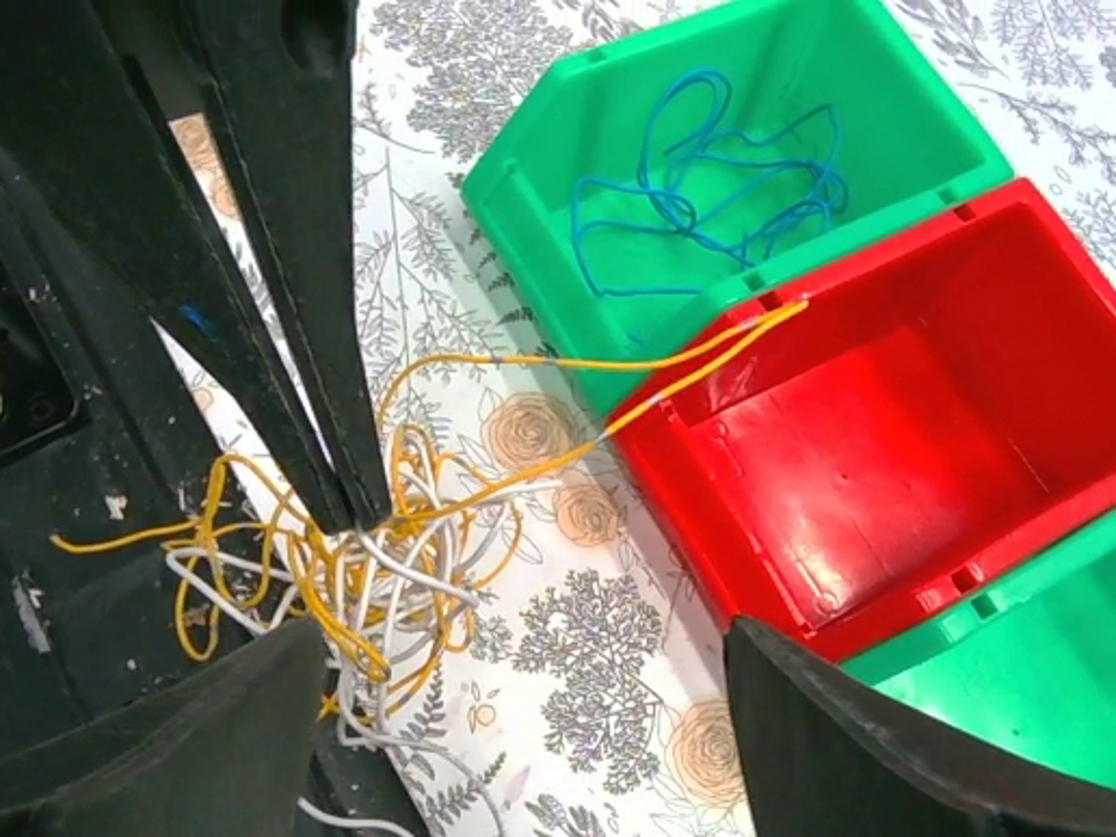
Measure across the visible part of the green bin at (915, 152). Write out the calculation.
True size ≈ 18.5 cm
Opposite edges: (505, 264), (918, 50)
Size in pixels = √((918 − 505)² + (264 − 50)²) = 465 px
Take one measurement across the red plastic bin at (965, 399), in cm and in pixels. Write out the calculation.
True size ≈ 18.3 cm
Opposite edges: (682, 552), (1114, 293)
Size in pixels = √((1114 − 682)² + (552 − 293)²) = 504 px
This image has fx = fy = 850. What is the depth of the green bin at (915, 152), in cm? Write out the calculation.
Distance from the camera = focal length × true size / size in pixels = 850 × 18.5 / 465 = 33.8 cm
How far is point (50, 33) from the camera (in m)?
0.085
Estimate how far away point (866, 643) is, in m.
0.277
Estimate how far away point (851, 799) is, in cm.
9.3
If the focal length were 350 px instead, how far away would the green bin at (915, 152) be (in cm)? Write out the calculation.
Distance from the camera = focal length × true size / size in pixels = 350 × 18.5 / 465 = 13.9 cm
